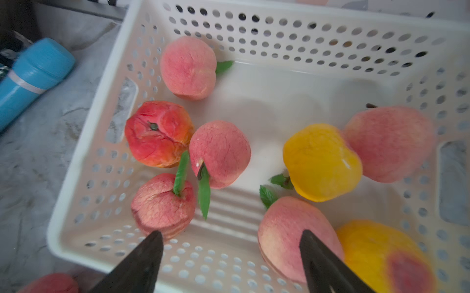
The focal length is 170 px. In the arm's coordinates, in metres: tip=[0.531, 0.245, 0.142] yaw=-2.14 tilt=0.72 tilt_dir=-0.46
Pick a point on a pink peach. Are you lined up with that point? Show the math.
Pink peach: at (162, 212)
Where the gripper would land if lowered vertically: (240, 213)
Offset right in the image ≈ -0.072 m
Offset up in the image ≈ 0.006 m
Image right, in the arm's axes = (cos(yaw), sin(yaw)) = (cos(-2.14), sin(-2.14)) = (-0.539, -0.842)
Image up, in the arm's axes = (-sin(yaw), cos(yaw)) = (0.842, -0.539)
Move = offset right × image right + offset up × image up = -0.072 × (-0.539, -0.842) + 0.006 × (0.842, -0.539) = (0.044, 0.057) m
New position = tip + move = (0.531, 0.245) + (0.044, 0.057) = (0.575, 0.302) m
Length of the move = √(0.044² + 0.057²) = 0.072 m
Lined up (within 0.02 m)? 0.072 ≥ 0.02, so no
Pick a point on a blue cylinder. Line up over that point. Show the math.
Blue cylinder: at (43, 65)
Where the gripper would land if lowered vertically: (240, 213)
Offset right in the image ≈ -0.267 m
Offset up in the image ≈ 0.177 m
Image right, in the arm's axes = (cos(yaw), sin(yaw)) = (cos(-2.14), sin(-2.14)) = (-0.539, -0.842)
Image up, in the arm's axes = (-sin(yaw), cos(yaw)) = (0.842, -0.539)
Move = offset right × image right + offset up × image up = -0.267 × (-0.539, -0.842) + 0.177 × (0.842, -0.539) = (0.293, 0.129) m
New position = tip + move = (0.531, 0.245) + (0.293, 0.129) = (0.824, 0.374) m
Length of the move = √(0.293² + 0.129²) = 0.320 m
Lined up before the move (within 0.02 m)? 0.320 ≥ 0.02, so no
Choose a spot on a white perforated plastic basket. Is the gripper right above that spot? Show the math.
White perforated plastic basket: at (323, 60)
Where the gripper would land if lowered vertically: (240, 213)
Offset right in the image ≈ 0.105 m
Offset up in the image ≈ 0.173 m
Image right, in the arm's axes = (cos(yaw), sin(yaw)) = (cos(-2.14), sin(-2.14)) = (-0.539, -0.842)
Image up, in the arm's axes = (-sin(yaw), cos(yaw)) = (0.842, -0.539)
Move = offset right × image right + offset up × image up = 0.105 × (-0.539, -0.842) + 0.173 × (0.842, -0.539) = (0.089, -0.182) m
New position = tip + move = (0.531, 0.245) + (0.089, -0.182) = (0.620, 0.063) m
Length of the move = √(0.089² + (-0.182)²) = 0.203 m
Lined up (within 0.02 m)? 0.203 ≥ 0.02, so no
